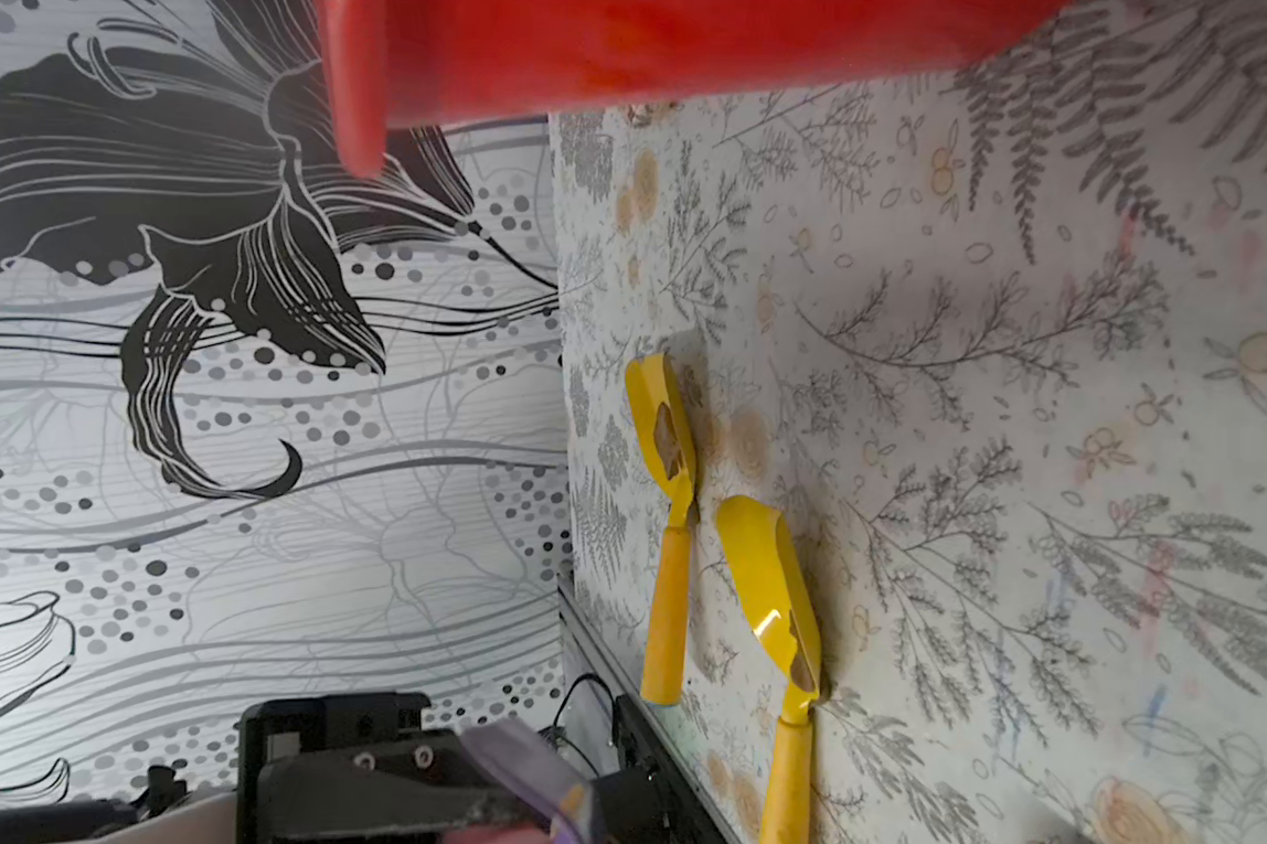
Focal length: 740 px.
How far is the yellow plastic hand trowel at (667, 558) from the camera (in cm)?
41.6
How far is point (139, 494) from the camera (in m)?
0.658
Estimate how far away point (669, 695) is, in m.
0.452
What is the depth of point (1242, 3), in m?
0.156
